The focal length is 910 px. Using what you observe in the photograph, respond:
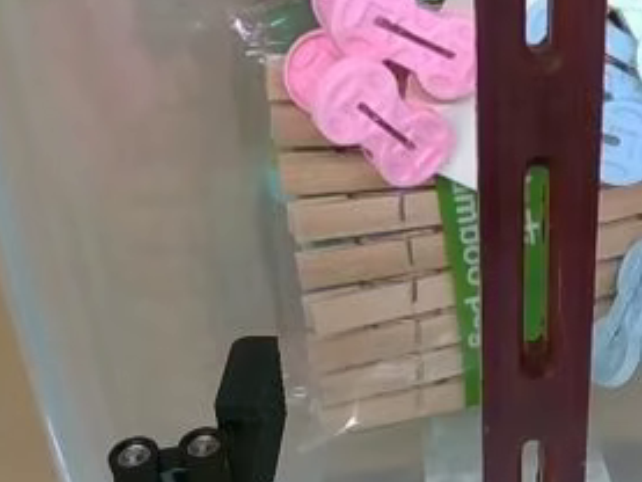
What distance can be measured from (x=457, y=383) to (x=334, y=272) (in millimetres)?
63

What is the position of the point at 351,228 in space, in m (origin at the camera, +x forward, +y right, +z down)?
(0.290, 0.010, -0.004)

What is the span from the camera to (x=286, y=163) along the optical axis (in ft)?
0.95

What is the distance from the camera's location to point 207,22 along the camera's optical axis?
0.29 meters

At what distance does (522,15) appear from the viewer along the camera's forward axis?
131 millimetres

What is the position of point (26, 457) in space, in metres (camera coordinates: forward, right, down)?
(0.394, -0.123, 0.092)

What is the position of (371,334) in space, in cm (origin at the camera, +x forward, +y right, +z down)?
(30.4, 1.7, 3.2)

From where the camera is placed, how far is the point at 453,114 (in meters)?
0.27

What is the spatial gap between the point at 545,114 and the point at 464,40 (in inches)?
4.99

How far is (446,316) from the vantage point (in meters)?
0.30

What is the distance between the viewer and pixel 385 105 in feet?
0.84

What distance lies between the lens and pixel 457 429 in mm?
324

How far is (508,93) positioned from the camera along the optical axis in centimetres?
13.5

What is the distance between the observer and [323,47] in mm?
261

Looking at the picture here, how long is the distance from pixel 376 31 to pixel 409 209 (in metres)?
0.06
